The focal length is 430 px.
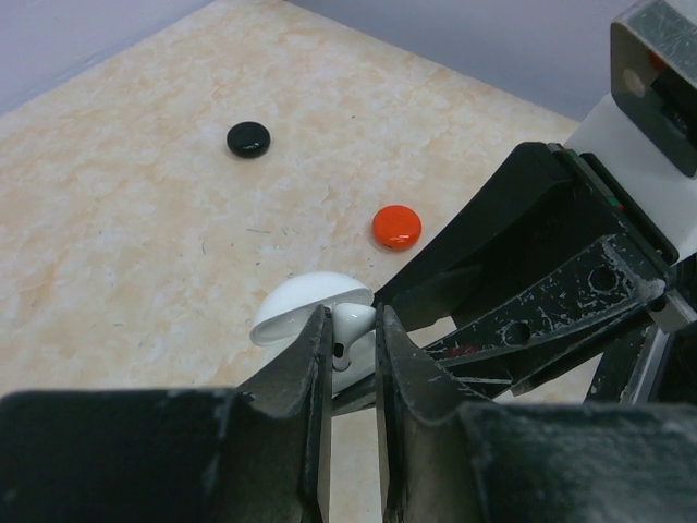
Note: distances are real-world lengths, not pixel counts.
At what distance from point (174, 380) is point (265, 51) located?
47.4 cm

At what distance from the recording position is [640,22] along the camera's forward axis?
10.8cm

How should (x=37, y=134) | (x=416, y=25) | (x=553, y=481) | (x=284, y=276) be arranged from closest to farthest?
(x=553, y=481)
(x=284, y=276)
(x=37, y=134)
(x=416, y=25)

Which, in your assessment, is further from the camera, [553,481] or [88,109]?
[88,109]

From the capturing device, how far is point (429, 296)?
0.599ft

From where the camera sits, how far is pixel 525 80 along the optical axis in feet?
1.945

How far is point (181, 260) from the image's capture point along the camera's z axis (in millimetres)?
408

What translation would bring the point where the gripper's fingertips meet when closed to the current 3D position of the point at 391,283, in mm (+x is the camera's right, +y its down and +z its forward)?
(14, -10, 24)

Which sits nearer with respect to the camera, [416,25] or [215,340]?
[215,340]

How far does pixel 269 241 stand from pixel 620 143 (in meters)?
0.331

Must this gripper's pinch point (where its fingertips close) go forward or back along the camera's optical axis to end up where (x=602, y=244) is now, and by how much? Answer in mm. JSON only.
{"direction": "back", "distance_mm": 21}

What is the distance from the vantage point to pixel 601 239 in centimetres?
13.0

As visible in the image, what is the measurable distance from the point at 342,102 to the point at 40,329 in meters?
0.409

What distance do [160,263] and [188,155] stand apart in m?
0.147

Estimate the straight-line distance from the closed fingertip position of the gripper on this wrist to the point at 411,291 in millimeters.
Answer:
31

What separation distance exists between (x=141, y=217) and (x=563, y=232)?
410mm

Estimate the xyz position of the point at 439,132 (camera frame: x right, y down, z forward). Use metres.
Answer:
(0.104, -0.159, 0.520)

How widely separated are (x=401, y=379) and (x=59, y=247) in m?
0.444

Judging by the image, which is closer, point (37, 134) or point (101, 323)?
point (101, 323)

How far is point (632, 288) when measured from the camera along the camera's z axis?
123mm

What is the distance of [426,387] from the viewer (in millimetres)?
79

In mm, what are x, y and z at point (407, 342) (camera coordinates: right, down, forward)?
(14, 21, 109)

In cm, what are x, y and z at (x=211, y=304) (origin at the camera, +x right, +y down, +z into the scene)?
(-12.8, 3.8, 38.4)

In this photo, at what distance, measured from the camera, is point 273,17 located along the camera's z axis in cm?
65.4

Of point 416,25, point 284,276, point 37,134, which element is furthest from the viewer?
point 416,25

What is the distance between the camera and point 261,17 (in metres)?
0.653

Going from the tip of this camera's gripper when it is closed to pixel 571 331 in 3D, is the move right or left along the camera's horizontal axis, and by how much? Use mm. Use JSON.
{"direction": "right", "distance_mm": 68}
